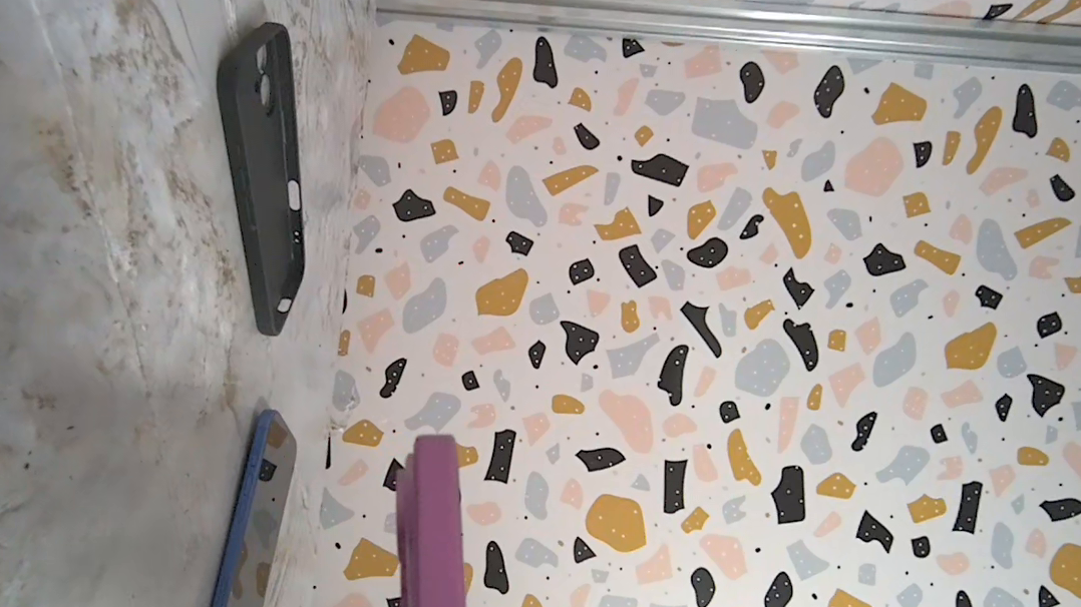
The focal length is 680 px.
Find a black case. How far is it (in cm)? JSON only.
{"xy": [254, 74], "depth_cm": 32.7}
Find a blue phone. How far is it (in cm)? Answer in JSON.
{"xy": [274, 446], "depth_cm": 40.8}
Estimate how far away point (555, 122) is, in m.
0.70
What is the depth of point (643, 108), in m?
0.71
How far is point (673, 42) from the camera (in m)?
0.71
